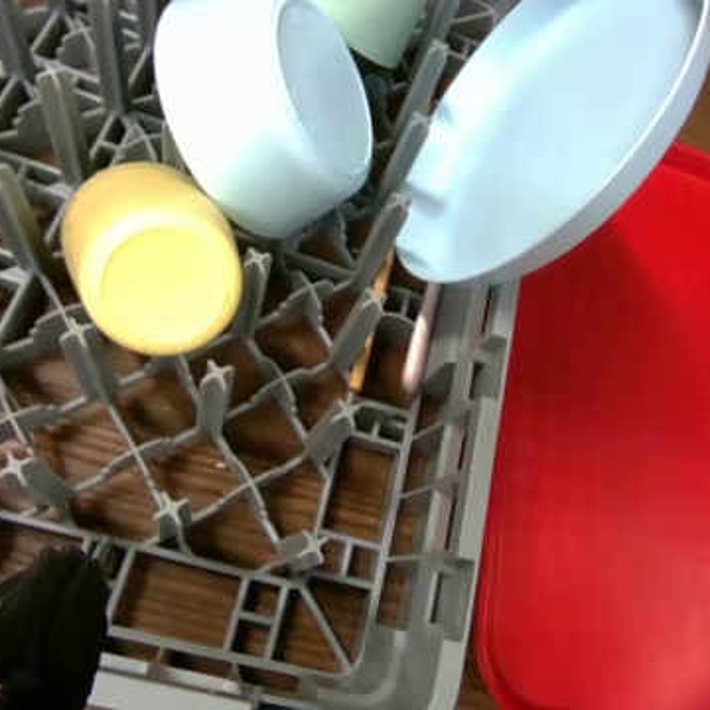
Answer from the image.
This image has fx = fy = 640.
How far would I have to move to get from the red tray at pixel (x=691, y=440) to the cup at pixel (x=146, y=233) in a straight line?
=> 13.8 inches
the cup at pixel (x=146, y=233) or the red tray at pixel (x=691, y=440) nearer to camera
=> The cup
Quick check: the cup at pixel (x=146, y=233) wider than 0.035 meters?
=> Yes
